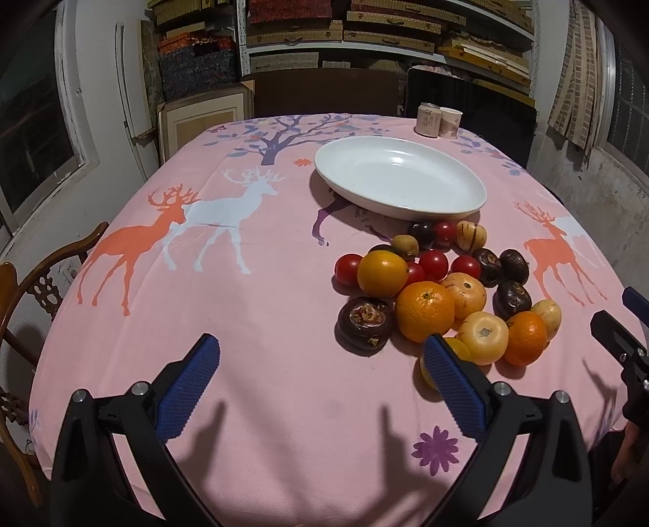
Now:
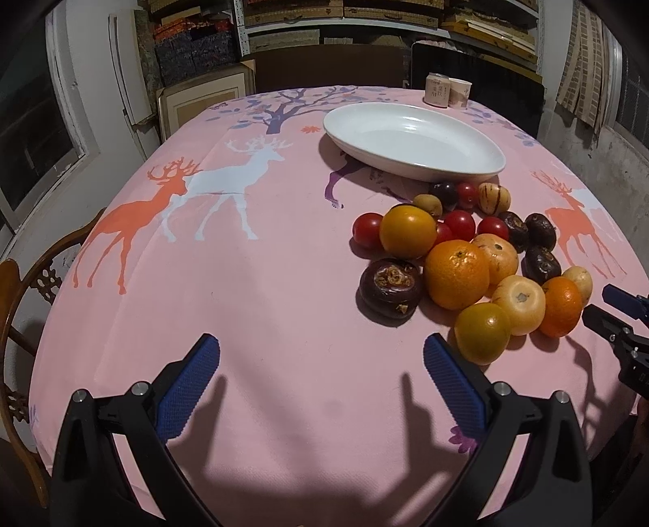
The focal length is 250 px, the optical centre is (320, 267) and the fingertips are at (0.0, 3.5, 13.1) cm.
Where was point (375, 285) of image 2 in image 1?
[350, 321]
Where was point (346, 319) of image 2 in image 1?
[326, 348]
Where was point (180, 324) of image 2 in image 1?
[178, 345]
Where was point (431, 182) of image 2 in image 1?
[412, 221]
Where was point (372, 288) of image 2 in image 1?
[348, 323]
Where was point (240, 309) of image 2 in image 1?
[234, 334]
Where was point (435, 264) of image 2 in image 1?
[404, 303]
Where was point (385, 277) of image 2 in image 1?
[360, 314]
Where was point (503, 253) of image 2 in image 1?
[471, 291]
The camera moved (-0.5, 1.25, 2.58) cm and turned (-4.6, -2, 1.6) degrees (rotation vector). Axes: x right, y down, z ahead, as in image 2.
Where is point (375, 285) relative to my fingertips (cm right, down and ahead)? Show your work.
Same point in image 1: (350, 321)
Lens distortion: small
With the camera's turn undone = (350, 321) rotated by (4.6, 2, -1.6) degrees = (360, 300)
Disparity in x = 360 - 375 = -15 px
Pixels from centre = 360 - 320 = 40 px
Depth = (focal length * move right - pixels from centre * move ahead) / disparity = (250 * (-0.5) - 40 * 2.58) / (-15) = (-125 - 103.2) / (-15) = -228.2 / (-15) = 15.2 cm
Right of the camera = (x - centre x) * depth / focal length = (375 - 320) * 15.2 / 250 = 3.3 cm
Down from the camera = (y - centre y) * depth / focal length = (285 - 267) * 15.2 / 250 = 1.1 cm
From the fingertips = (right, down, depth) - fingertips = (3.3, 1.1, 15.2) - (0.0, 3.5, 13.1) = (3.3, -2.4, 2.1) cm
If I closed now, would that point be between the fingertips? no
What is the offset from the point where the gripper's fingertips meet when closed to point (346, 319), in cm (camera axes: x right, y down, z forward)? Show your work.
Same point in image 1: (326, 348)
Lens distortion: small
With the camera's turn undone = (326, 348) rotated by (4.6, 2, -1.6) degrees = (336, 326)
Disparity in x = 336 - 346 = -10 px
Pixels from centre = 336 - 320 = 16 px
Depth = (focal length * move right - pixels from centre * move ahead) / disparity = (250 * (-0.5) - 16 * 2.58) / (-10) = (-125 - 41.28) / (-10) = -166.28 / (-10) = 16.6 cm
Right of the camera = (x - centre x) * depth / focal length = (346 - 320) * 16.6 / 250 = 1.7 cm
Down from the camera = (y - centre y) * depth / focal length = (319 - 267) * 16.6 / 250 = 3.5 cm
From the fingertips = (right, down, depth) - fingertips = (1.7, 3.5, 16.6) - (0.0, 3.5, 13.1) = (1.7, 0.0, 3.5) cm
If I closed now, would that point be between the fingertips? no
